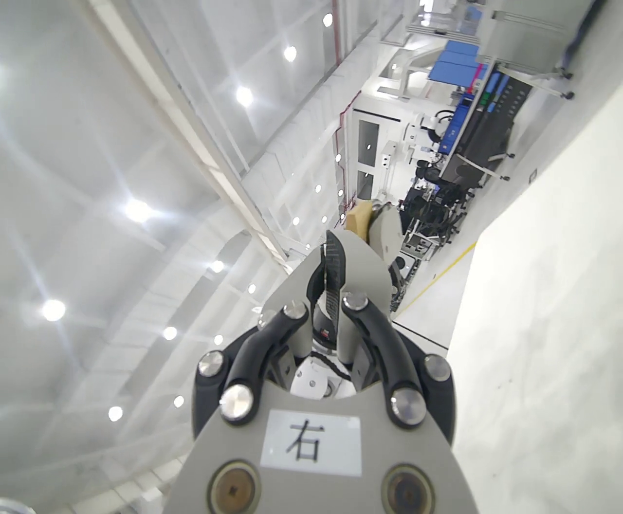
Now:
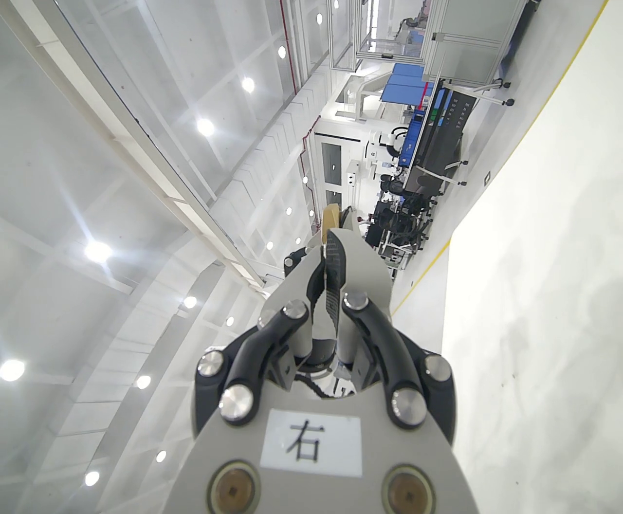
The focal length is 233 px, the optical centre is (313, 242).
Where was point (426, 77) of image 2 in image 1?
[481, 58]
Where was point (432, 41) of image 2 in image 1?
[492, 20]
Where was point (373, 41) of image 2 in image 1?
[426, 14]
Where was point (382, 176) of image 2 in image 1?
[419, 161]
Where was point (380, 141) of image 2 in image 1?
[422, 124]
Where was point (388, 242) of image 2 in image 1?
[416, 231]
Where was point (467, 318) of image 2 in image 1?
[479, 315]
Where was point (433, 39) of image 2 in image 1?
[493, 17]
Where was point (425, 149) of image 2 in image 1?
[469, 137]
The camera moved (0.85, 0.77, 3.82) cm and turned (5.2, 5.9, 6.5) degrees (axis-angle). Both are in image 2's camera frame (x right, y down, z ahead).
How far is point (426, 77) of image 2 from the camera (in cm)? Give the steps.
Same point in image 1: (481, 58)
Lens distortion: too large to triangulate
Estimated depth ≈ 262.4 cm
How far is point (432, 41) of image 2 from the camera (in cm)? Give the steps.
Same point in image 1: (492, 20)
Lens distortion: too large to triangulate
Estimated depth ≈ 233.2 cm
